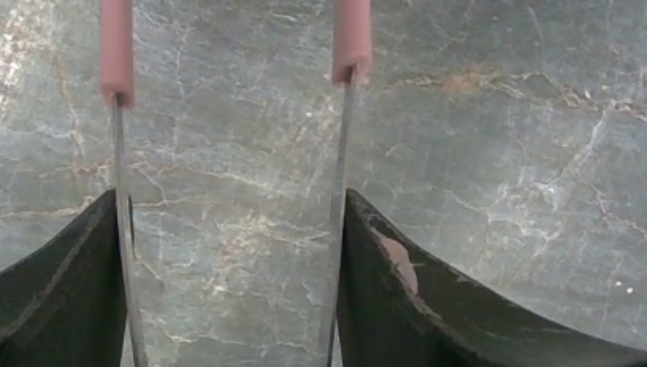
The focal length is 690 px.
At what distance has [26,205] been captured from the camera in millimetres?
258

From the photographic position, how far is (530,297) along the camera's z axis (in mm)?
323

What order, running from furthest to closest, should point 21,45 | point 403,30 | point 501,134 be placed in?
point 501,134 > point 403,30 > point 21,45

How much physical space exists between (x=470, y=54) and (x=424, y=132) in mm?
35

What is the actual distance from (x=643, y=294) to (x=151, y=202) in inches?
8.82

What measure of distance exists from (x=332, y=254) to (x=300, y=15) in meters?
0.104

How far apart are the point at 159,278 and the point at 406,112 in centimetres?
12.2

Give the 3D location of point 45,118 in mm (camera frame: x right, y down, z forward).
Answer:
(-103, -24, 243)

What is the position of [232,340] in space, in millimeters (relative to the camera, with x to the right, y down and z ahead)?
(-41, 69, 306)

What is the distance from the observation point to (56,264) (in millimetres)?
99

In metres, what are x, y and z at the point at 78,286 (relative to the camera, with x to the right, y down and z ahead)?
(-0.034, 0.014, 0.094)

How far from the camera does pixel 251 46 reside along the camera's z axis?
24.5cm

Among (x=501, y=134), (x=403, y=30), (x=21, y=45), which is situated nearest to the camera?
(x=21, y=45)

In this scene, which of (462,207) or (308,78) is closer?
(308,78)

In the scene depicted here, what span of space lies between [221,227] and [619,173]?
0.543 ft

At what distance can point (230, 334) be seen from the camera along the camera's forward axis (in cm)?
30.5

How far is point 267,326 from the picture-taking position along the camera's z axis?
0.305 meters

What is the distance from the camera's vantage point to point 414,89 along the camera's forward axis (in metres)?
0.265

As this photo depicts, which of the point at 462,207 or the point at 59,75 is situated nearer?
the point at 59,75

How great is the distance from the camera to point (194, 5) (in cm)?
23.4

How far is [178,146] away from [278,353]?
11.0 centimetres

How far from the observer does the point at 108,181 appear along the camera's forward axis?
259mm

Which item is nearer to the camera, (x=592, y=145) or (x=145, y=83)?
(x=145, y=83)
